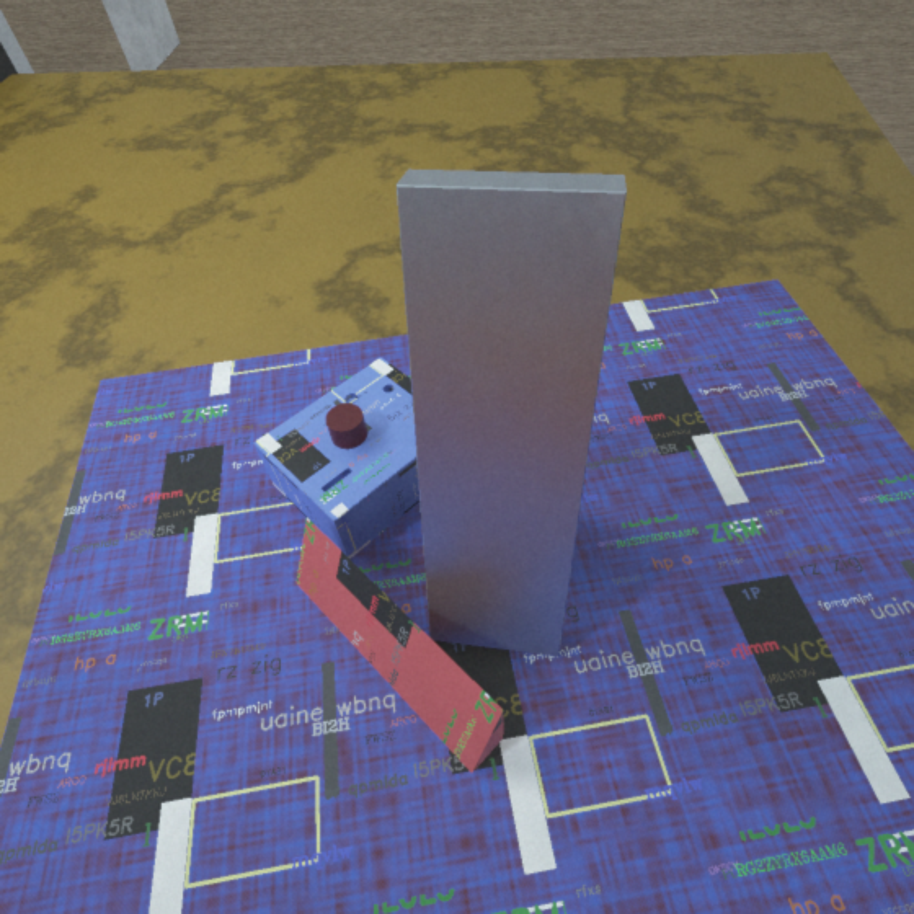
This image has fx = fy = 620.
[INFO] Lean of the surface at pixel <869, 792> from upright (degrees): 90 deg
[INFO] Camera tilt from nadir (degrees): 38 deg
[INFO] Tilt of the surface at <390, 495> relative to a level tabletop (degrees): 90 deg
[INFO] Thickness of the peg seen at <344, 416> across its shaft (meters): 0.02 m
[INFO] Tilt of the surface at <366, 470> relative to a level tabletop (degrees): 0 deg
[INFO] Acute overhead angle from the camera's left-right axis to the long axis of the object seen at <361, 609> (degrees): 45 deg
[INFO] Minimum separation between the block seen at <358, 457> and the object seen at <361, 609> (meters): 0.01 m
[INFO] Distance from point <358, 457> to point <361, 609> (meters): 0.09 m
